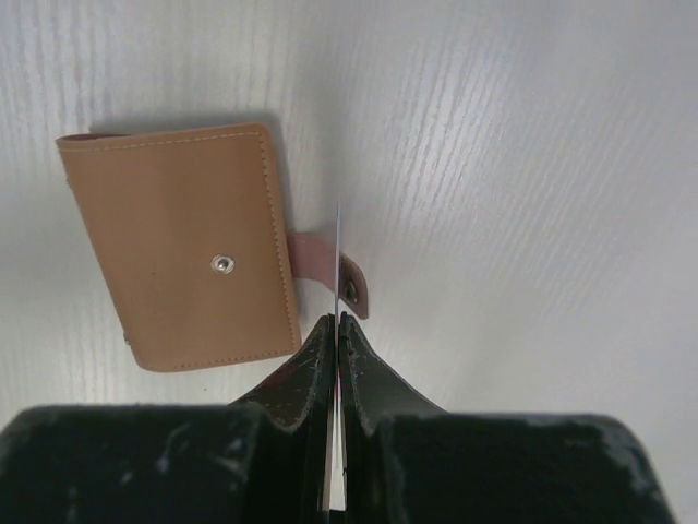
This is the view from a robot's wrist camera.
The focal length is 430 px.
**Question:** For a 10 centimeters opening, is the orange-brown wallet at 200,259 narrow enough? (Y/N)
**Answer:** Y.

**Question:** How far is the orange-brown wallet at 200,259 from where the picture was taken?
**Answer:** Estimated at 0.169 meters.

